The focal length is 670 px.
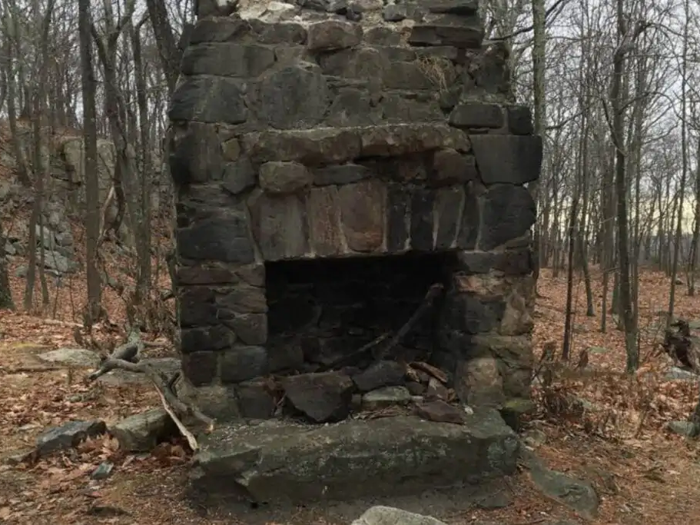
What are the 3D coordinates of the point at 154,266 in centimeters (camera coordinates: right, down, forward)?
(-594, 12, 2039)

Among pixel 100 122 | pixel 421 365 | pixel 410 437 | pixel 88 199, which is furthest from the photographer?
pixel 100 122

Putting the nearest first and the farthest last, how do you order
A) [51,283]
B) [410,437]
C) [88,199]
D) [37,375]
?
[410,437] → [37,375] → [88,199] → [51,283]

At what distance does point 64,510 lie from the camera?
3917 millimetres

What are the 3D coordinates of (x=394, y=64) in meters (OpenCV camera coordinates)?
(0.30, -1.35, 4.57)

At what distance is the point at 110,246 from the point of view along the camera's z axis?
61.9 feet

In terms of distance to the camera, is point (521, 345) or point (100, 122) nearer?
point (521, 345)

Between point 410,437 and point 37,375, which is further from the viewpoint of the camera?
point 37,375

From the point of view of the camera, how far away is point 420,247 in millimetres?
4581

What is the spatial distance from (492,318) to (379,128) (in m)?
1.54

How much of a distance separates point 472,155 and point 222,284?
1884mm

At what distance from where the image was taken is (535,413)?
5255 mm

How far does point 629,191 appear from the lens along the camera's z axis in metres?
21.8

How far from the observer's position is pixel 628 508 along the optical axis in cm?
412

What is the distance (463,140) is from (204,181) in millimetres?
1743

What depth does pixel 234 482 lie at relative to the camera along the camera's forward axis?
151 inches

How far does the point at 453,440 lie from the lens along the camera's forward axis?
4069 mm

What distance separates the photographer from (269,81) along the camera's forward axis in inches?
172

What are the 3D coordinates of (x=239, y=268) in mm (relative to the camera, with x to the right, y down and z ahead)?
(-712, 39, 4329)

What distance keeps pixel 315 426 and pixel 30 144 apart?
2178 centimetres

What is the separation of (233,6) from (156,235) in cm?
1588

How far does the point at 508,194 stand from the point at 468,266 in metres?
0.57

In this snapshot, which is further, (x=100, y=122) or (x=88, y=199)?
(x=100, y=122)
